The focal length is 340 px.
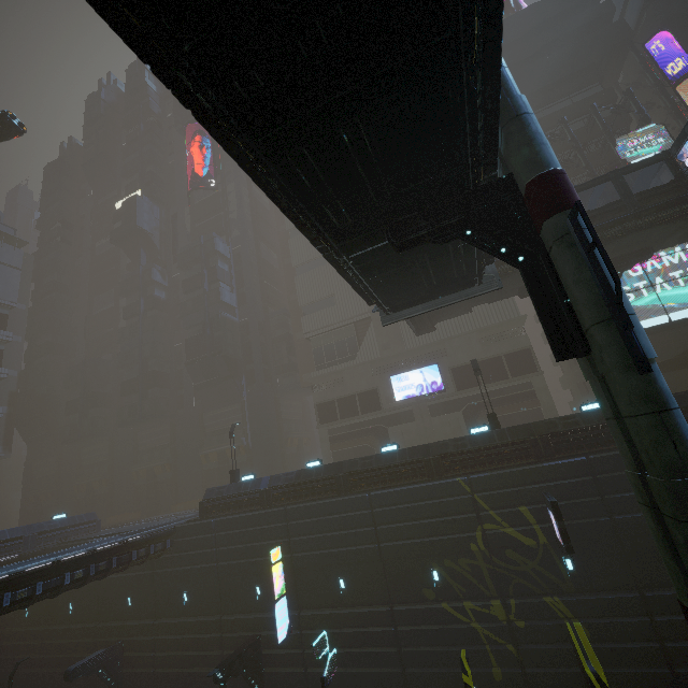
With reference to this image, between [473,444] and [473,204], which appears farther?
[473,444]

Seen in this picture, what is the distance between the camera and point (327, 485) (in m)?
23.0

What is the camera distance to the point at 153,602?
2533 cm

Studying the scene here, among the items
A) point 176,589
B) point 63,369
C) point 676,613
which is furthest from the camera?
point 63,369

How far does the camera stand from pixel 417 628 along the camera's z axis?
61.0 ft

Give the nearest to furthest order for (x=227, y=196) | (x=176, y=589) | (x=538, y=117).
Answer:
1. (x=176, y=589)
2. (x=538, y=117)
3. (x=227, y=196)

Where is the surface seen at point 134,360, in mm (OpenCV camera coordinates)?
(-29631, 2361, 48750)

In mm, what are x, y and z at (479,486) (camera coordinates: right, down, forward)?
(7517, 7874, 19016)

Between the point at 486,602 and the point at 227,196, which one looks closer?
the point at 486,602

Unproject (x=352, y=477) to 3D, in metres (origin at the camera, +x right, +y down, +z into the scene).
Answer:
(0.52, 8.69, 22.34)

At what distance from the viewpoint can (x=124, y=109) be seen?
72250 millimetres

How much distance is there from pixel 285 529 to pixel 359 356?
21.2 meters

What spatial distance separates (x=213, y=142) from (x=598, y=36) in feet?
172

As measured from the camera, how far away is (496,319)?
35.3 meters

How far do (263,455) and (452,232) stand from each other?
38.2 meters

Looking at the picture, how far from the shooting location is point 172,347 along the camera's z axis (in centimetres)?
5125

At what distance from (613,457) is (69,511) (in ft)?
221

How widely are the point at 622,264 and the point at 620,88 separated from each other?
2826 cm

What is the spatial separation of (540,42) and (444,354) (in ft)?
111

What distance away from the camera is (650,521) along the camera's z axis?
705 centimetres

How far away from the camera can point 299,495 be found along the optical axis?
23.6 metres

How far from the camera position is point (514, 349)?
3388cm

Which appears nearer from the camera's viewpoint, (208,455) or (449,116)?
(449,116)
